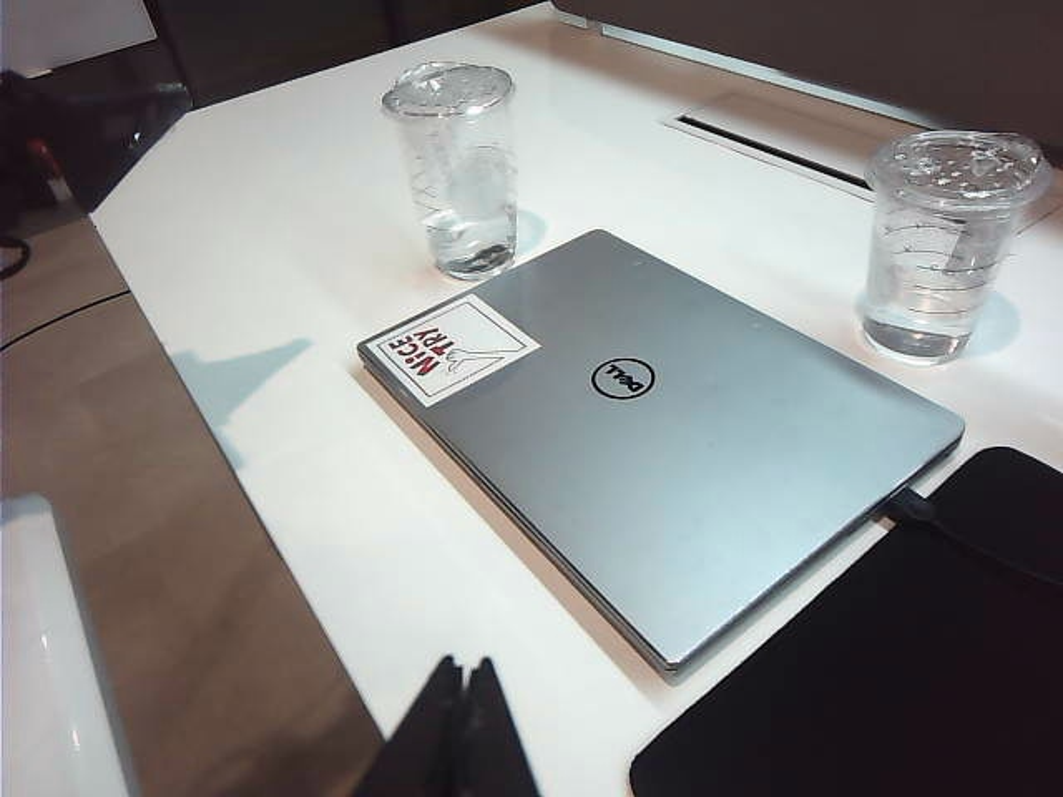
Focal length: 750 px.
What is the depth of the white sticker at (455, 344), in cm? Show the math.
True span: about 8.9 cm
Endpoints: (395, 375), (505, 320)
Apparent span = sqrt((505 - 395)^2 + (375 - 320)^2) = 123 px
Depth = focal length * true span / apparent span = 750 * 8.9 / 123 = 54.3 cm
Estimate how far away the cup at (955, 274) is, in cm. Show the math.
True span: about 13.8 cm
Endpoints: (953, 357), (961, 132)
Apparent span = sqrt((961 - 953)^2 + (357 - 132)^2) = 225 px
Depth = focal length * true span / apparent span = 750 * 13.8 / 225 = 46.0 cm
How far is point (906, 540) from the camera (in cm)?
38.7
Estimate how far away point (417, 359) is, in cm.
52.4
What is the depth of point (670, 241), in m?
0.64
